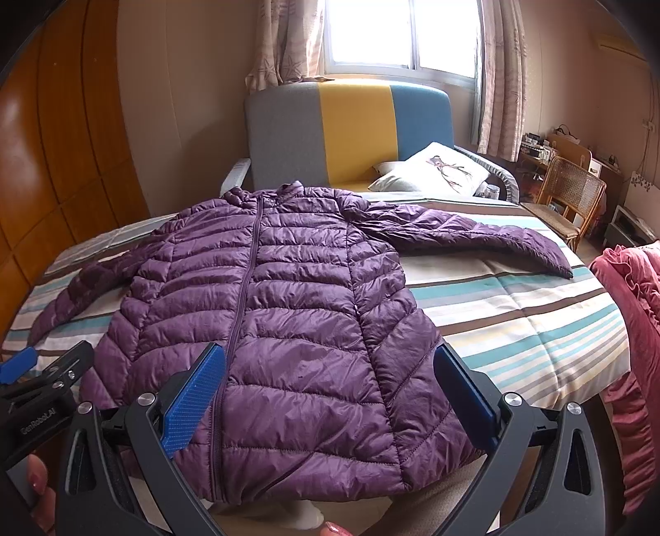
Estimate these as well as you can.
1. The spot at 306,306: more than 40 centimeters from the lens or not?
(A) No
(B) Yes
A
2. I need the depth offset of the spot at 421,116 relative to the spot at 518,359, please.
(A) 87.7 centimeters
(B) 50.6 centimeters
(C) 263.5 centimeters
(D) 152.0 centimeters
A
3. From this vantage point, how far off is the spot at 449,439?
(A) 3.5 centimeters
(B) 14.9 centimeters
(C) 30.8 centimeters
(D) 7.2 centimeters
B
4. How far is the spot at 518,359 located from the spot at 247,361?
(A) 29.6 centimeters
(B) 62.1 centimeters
A
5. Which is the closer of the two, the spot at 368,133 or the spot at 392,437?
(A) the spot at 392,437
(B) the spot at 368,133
A
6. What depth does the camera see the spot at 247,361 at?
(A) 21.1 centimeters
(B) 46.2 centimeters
A
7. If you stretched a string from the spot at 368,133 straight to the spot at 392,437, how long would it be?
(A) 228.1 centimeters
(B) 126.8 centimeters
B
